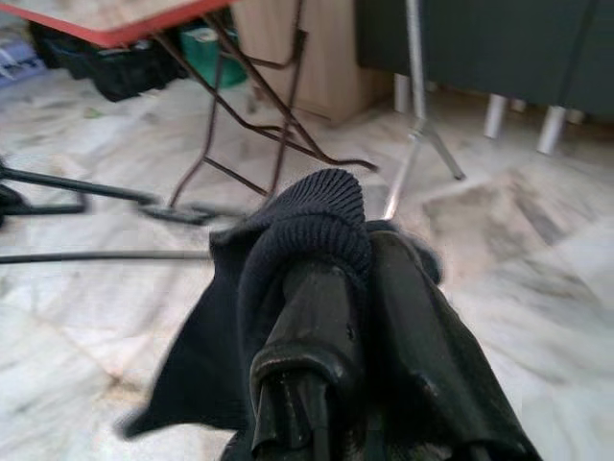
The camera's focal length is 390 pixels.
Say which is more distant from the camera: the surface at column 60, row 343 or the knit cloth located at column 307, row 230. surface at column 60, row 343
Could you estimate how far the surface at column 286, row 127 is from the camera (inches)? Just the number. 42.4
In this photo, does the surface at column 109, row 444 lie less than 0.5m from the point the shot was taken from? no
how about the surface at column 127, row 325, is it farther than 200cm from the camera no
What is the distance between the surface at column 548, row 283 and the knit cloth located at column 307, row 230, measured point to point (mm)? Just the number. 1062
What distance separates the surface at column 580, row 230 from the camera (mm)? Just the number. 1060
